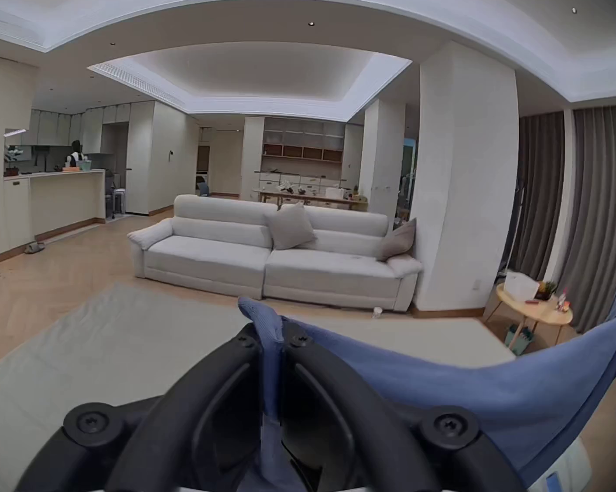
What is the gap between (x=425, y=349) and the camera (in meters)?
0.94

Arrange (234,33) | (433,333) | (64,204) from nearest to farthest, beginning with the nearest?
(433,333) → (234,33) → (64,204)

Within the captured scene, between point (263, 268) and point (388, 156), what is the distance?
2.73 meters

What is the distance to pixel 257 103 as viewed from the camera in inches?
184.41

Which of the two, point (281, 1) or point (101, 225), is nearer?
point (281, 1)

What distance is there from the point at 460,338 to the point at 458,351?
110 millimetres

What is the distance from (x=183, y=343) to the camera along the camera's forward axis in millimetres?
797

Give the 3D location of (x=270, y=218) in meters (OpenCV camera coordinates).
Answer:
(-0.367, -0.272, 2.390)

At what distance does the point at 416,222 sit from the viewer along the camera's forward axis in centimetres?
219.8

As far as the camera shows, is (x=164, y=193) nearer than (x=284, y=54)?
No

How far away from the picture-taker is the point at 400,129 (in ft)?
11.26

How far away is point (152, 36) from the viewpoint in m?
1.39

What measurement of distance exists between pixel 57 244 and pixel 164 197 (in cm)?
286.7

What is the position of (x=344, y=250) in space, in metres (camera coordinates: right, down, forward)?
(0.367, 0.051, 2.460)

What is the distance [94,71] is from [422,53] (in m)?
3.86

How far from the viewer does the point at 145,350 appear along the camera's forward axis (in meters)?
0.70

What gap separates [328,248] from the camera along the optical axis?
8.084 ft

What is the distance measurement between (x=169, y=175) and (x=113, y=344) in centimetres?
516.4

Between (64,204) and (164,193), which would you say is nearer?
(64,204)

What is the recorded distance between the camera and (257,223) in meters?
2.46

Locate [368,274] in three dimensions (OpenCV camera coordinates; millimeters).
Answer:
(504, 240, 2033)

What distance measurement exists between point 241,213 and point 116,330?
185.5 cm

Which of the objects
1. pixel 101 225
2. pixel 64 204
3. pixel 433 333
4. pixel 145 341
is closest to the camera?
pixel 145 341
